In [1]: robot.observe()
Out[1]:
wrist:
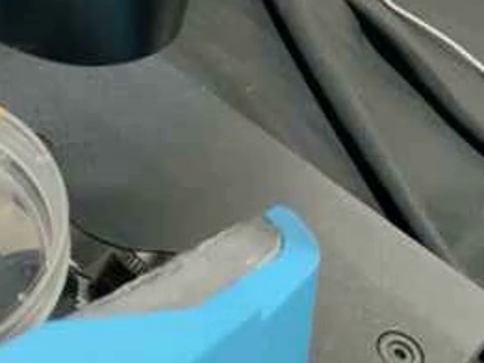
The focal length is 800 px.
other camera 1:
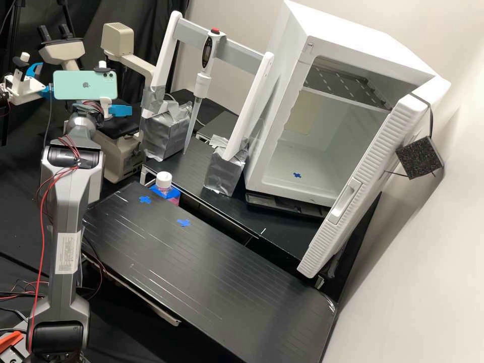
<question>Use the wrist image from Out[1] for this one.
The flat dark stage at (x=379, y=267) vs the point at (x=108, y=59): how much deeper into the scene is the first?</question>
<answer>About 3.7 inches.</answer>
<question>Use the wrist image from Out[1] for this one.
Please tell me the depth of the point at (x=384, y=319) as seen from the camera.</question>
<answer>About 9.0 inches.</answer>
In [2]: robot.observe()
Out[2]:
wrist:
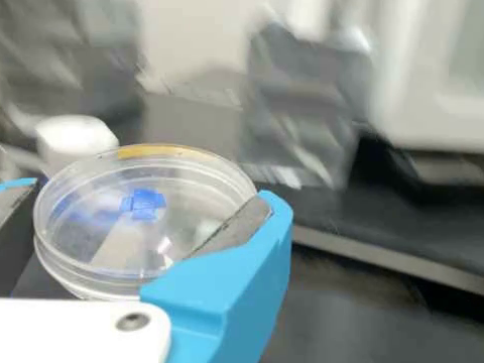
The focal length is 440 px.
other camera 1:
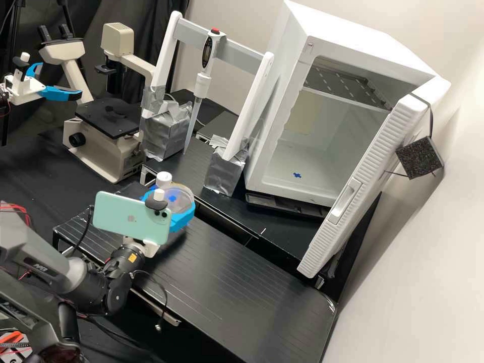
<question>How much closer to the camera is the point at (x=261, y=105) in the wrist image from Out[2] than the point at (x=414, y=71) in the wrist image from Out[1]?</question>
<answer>13.8 inches.</answer>
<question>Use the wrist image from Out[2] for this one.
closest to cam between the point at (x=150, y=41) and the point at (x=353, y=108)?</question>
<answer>The point at (x=353, y=108).</answer>
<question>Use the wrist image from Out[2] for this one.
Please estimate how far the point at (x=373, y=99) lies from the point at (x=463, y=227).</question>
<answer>About 4.4 inches.</answer>
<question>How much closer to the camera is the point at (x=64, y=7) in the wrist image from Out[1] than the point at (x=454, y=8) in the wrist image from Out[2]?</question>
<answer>5.9 inches.</answer>
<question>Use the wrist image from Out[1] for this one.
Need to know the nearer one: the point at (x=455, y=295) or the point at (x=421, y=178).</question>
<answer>The point at (x=455, y=295).</answer>
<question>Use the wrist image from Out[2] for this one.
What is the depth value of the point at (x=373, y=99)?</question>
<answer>About 12.8 inches.</answer>
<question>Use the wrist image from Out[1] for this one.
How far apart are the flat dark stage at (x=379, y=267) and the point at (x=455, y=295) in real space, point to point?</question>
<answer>About 0.9 inches.</answer>
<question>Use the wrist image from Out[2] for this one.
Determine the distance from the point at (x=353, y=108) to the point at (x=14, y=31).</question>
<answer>About 11.1 inches.</answer>
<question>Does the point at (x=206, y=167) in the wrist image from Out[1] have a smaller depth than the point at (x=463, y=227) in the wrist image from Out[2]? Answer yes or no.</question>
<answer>Yes.</answer>
